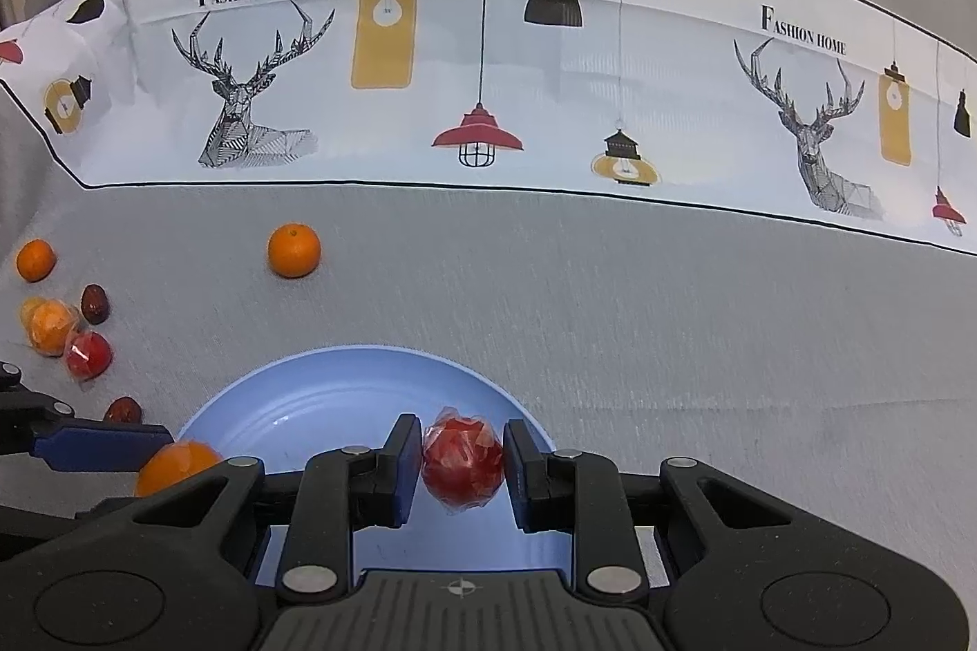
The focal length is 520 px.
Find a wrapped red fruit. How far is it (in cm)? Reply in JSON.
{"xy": [463, 461], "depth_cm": 13.9}
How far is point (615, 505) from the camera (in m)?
0.08
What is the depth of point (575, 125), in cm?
46.7
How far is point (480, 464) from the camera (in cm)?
13.9
